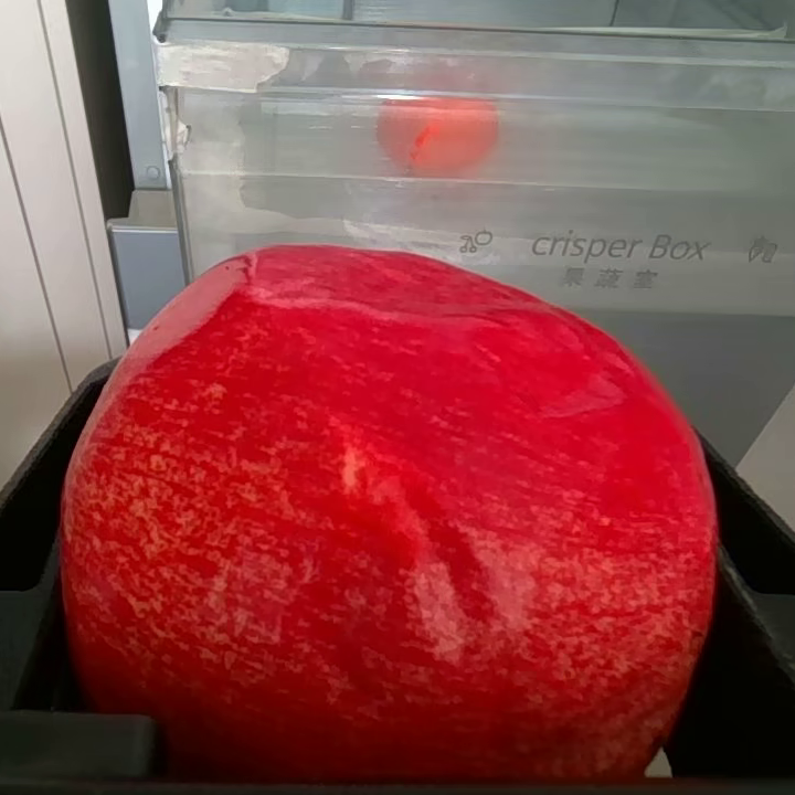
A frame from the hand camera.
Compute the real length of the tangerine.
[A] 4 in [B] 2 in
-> B
